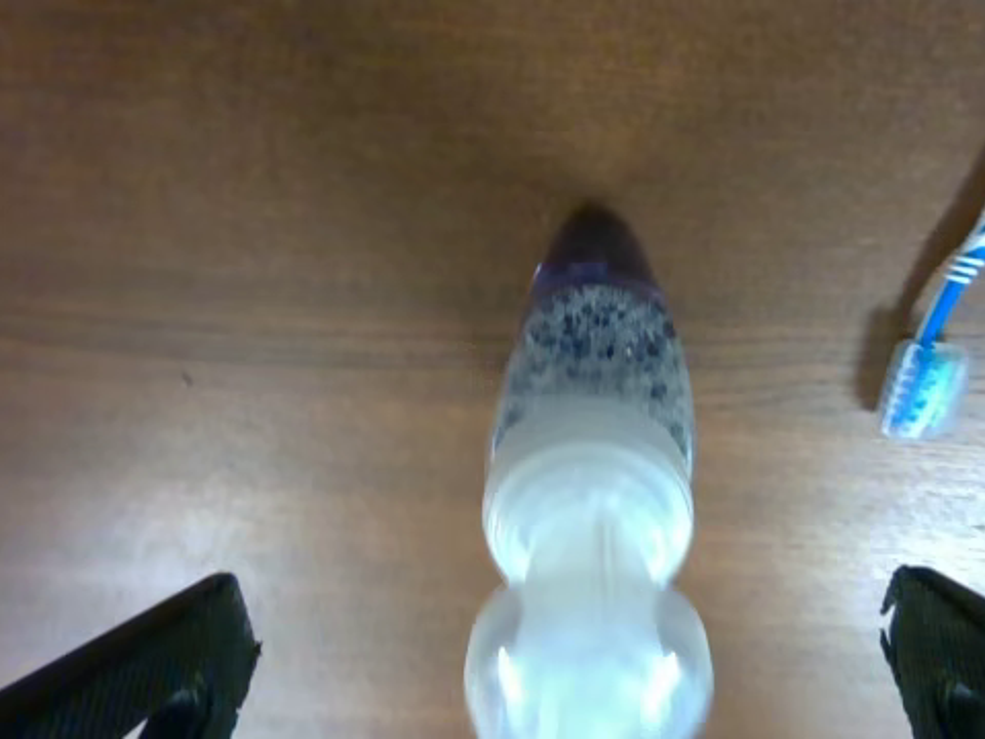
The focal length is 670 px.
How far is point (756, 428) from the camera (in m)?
0.258
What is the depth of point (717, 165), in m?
0.224
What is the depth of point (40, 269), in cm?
24.0
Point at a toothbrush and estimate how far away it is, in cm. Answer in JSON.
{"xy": [928, 366], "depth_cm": 23.4}
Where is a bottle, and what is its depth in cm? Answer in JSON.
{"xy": [585, 655], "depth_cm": 9.1}
